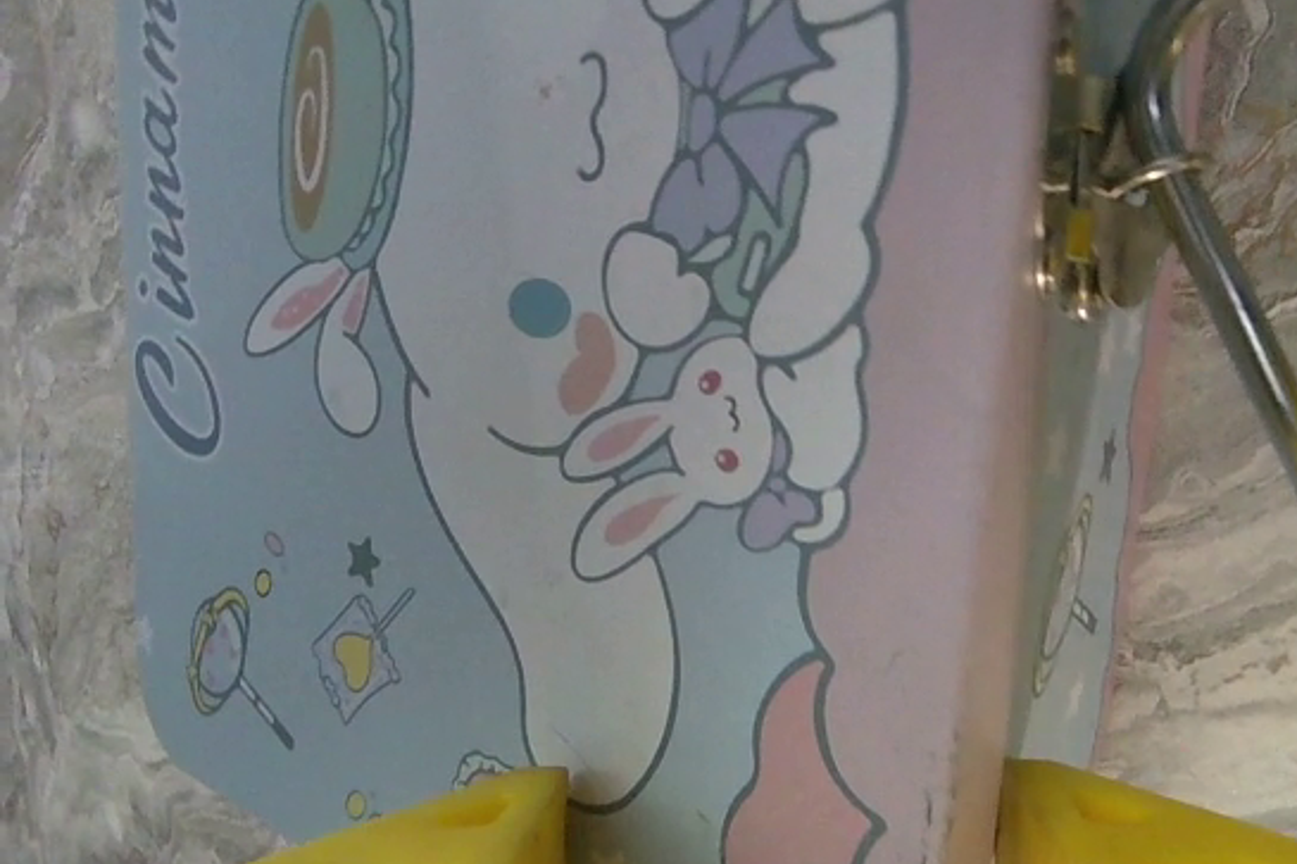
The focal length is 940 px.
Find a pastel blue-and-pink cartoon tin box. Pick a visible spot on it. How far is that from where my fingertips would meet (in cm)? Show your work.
Where the fingertips would meet: at (786, 819), depth ~ 9.3 cm
Pastel blue-and-pink cartoon tin box: at (598, 372), depth ~ 8.3 cm
Forward = object depth - fingertip depth = 8.3 - 9.3 = -1.0 cm
Right of the fingertips ~ -1.7 cm
Down from the fingertips ~ -4.3 cm
Total distance = sqrt(forward**2 + right**2 + down**2) = sqrt((-1.0)**2 + (-1.7)**2 + (-4.3)**2) = 4.7 cm
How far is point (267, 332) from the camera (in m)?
0.111
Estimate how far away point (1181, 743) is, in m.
0.131
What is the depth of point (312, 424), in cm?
10.8
